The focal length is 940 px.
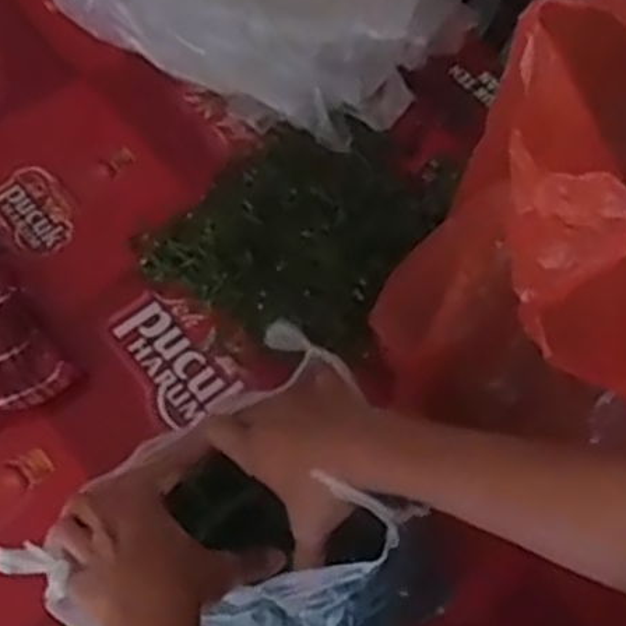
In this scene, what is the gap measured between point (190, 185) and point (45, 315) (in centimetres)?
20.4

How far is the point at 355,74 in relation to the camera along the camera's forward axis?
0.893 meters

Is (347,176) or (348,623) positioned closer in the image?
(348,623)

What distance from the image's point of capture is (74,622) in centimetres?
62.5

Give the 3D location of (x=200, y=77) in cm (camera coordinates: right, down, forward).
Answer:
(-11.2, -23.4, 95.1)

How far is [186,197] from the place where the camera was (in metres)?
0.955

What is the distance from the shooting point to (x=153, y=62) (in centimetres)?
98.5

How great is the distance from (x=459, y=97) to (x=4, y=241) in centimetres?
47.9

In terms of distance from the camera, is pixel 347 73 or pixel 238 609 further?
pixel 347 73

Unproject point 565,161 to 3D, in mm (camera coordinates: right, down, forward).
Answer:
(140, -84, 525)

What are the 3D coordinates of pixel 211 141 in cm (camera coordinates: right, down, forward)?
(-10.3, -17.4, 96.8)

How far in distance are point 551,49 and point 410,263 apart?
0.978ft

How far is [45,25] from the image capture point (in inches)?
41.95

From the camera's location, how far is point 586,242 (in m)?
0.493

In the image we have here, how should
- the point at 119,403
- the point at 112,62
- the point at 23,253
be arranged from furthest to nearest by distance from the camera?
the point at 112,62 > the point at 23,253 > the point at 119,403

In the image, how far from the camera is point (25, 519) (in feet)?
2.578

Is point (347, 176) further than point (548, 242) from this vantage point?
Yes

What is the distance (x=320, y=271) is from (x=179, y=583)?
37.8 centimetres

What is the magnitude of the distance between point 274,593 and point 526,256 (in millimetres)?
272

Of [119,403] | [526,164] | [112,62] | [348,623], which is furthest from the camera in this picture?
[112,62]

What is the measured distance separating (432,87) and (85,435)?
498 mm

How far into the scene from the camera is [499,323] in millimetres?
640

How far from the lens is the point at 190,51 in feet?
3.065
